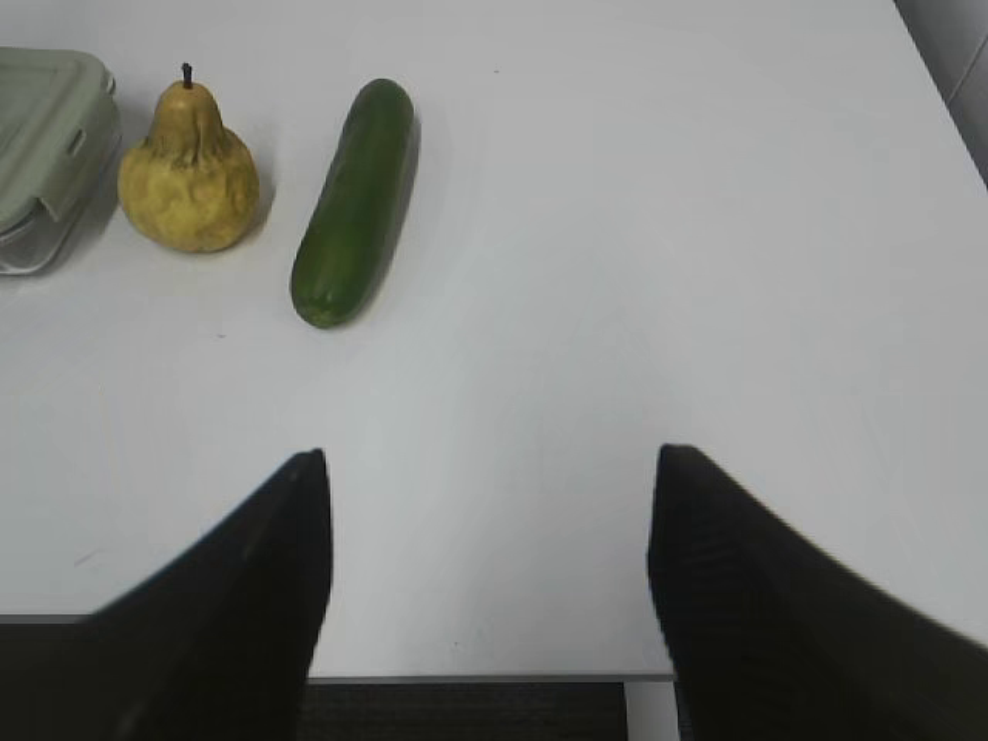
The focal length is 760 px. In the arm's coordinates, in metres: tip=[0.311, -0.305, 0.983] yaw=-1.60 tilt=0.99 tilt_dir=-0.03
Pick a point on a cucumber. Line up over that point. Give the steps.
Cucumber: pixel (352, 203)
Where the gripper would land: (483, 695)
Error right in the picture: about -0.067 m
Error up in the picture: about 0.236 m
Picture right, in the arm's axes = (cos(yaw), sin(yaw)) = (cos(-1.60), sin(-1.60)) = (-0.029, -1.000)
Picture up, in the arm's axes = (-sin(yaw), cos(yaw)) = (1.000, -0.029)
Move = error right * picture right + error up * picture up = -0.067 * (-0.029, -1.000) + 0.236 * (1.000, -0.029) = (0.238, 0.060) m
Target = tip + move = (0.311, -0.305) + (0.238, 0.060) = (0.549, -0.245) m
Length of the move = sqrt(0.238^2 + 0.060^2) = 0.245 m
Lined up before moving (within 0.02 m)? 0.245 >= 0.02, so no
